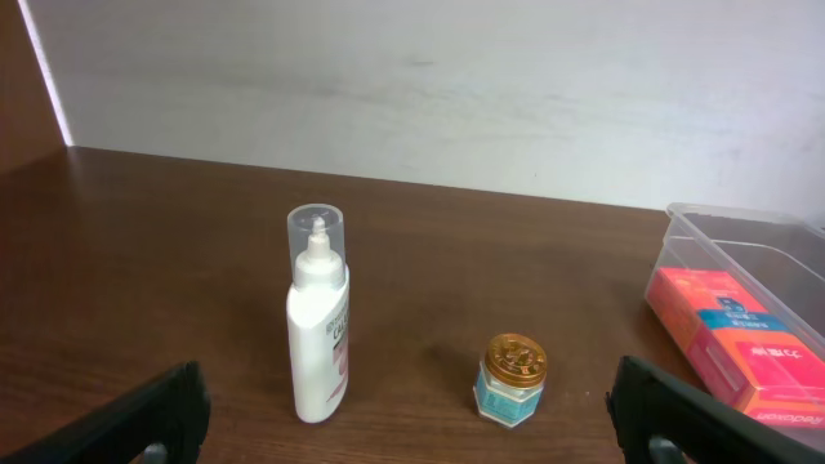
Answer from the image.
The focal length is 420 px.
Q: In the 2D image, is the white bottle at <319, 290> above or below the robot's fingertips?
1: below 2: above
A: 2
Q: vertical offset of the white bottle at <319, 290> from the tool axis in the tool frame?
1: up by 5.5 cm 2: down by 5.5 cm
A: 2
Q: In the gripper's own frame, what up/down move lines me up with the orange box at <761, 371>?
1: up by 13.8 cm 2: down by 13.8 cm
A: 2
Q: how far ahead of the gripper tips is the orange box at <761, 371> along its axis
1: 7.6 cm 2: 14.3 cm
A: 2
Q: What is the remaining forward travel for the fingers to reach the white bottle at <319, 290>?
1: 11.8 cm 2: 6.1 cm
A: 1
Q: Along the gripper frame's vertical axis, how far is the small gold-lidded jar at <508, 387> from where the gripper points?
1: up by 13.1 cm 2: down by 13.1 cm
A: 2
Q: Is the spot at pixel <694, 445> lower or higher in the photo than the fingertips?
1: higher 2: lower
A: 2
